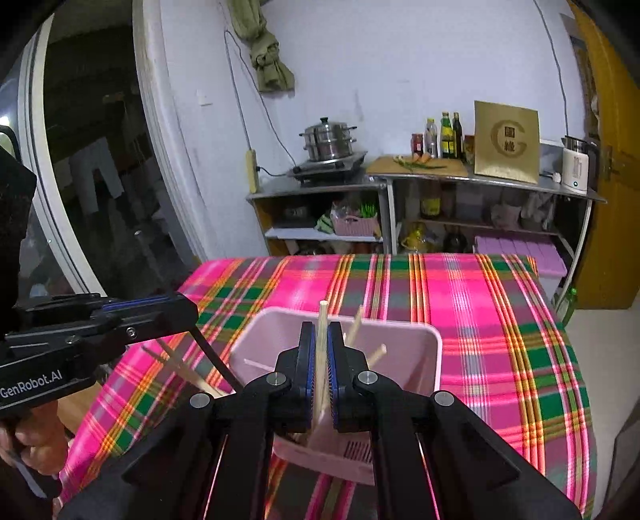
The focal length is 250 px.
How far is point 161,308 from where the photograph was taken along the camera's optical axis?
102mm

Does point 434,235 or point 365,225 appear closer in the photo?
point 365,225

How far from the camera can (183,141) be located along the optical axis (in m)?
0.87

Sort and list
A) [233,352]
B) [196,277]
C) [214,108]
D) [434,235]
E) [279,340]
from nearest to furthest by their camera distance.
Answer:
1. [233,352]
2. [279,340]
3. [196,277]
4. [214,108]
5. [434,235]

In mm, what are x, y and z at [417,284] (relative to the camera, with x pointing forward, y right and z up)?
(397, 168, -27)

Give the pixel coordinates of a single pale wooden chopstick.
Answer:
(322,332)

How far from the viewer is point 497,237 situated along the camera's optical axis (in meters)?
1.09

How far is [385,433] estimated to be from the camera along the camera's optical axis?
5.3cm

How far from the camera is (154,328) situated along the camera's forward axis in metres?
0.09

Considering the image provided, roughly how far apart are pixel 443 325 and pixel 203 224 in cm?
111.3

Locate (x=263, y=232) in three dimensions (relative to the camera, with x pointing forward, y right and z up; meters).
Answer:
(1.405, -0.319, 0.212)

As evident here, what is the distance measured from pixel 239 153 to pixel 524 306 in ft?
4.31

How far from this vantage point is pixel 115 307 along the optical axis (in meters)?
0.09

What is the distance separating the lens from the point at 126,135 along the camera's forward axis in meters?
1.76

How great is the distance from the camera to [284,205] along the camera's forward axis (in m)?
1.41

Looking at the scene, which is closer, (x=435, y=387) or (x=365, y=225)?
(x=435, y=387)

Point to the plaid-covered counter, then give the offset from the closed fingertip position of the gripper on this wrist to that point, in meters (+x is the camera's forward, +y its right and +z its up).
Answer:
[500,304], offset (0.178, 0.286, -0.020)

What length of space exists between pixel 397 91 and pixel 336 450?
1.49 m

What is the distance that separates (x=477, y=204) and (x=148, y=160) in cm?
310.5
